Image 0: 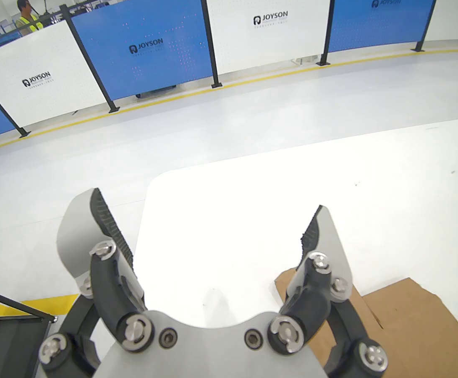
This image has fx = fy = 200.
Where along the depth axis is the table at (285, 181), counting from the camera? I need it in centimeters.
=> 38.0
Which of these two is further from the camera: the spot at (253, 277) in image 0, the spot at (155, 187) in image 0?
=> spot at (155, 187) in image 0
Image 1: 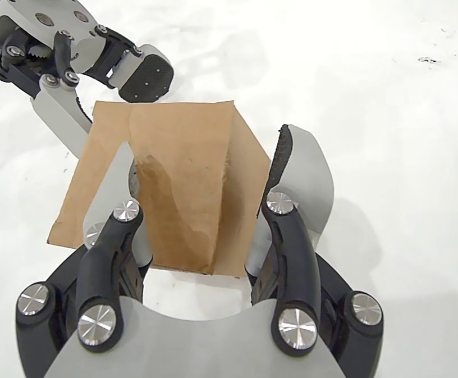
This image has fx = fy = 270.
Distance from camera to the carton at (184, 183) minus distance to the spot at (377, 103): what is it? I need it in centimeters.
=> -6.1
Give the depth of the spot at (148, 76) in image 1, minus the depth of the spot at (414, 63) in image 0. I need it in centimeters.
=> -208.2
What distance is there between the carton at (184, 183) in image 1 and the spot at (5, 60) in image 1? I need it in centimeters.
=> 14.8
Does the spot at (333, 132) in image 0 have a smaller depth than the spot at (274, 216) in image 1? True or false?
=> false
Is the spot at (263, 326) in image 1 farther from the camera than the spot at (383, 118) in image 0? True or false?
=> false
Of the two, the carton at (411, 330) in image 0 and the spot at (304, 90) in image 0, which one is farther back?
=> spot at (304, 90) in image 0
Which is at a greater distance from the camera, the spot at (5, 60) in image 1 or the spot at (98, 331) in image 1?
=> spot at (5, 60) in image 1
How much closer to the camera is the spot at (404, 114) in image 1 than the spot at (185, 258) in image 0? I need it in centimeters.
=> 11.9
